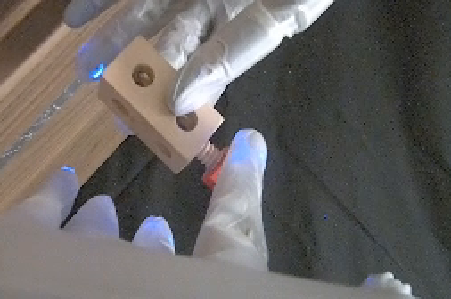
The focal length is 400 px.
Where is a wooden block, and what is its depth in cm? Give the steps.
Position in the image: (136, 82)
Opposite edges: (114, 60), (202, 148)
Apparent size = sqrt((202 - 114)^2 + (148 - 60)^2) = 124 px
True size ≈ 6.6 cm
Depth = focal length * true size / apparent size = 400 * 6.6 / 124 = 21.3 cm
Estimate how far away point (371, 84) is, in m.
0.702
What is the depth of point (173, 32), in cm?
23.6
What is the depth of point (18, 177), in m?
0.421
